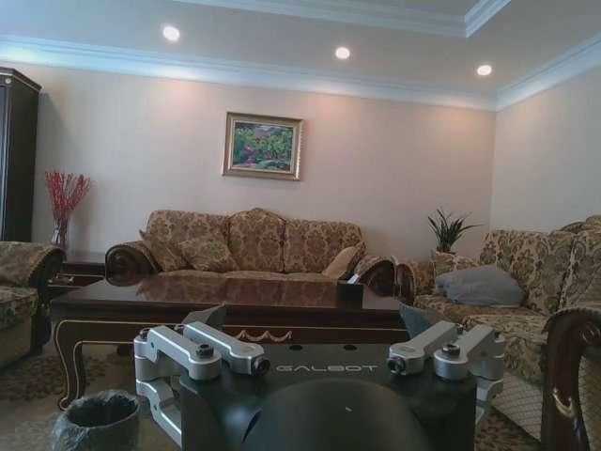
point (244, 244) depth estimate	3543 mm
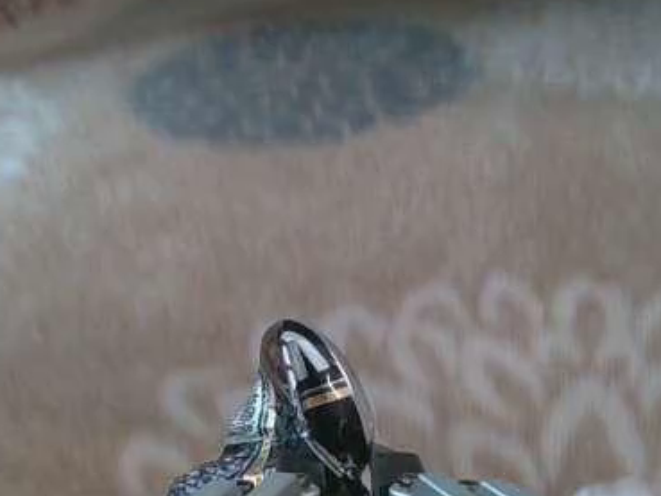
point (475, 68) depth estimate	726 mm
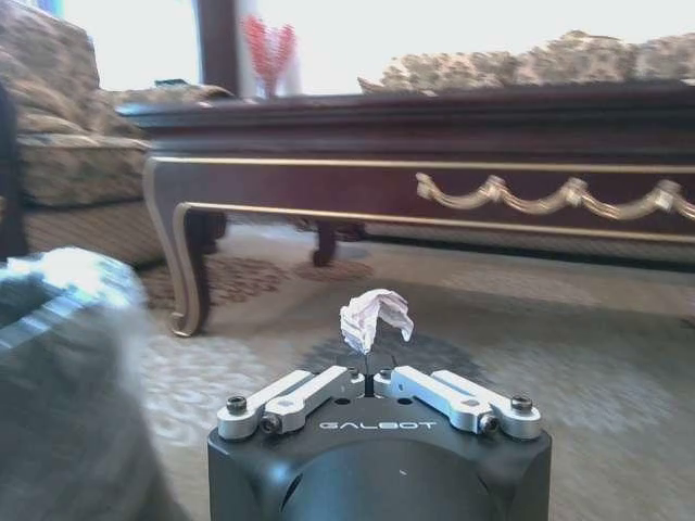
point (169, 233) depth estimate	929 mm
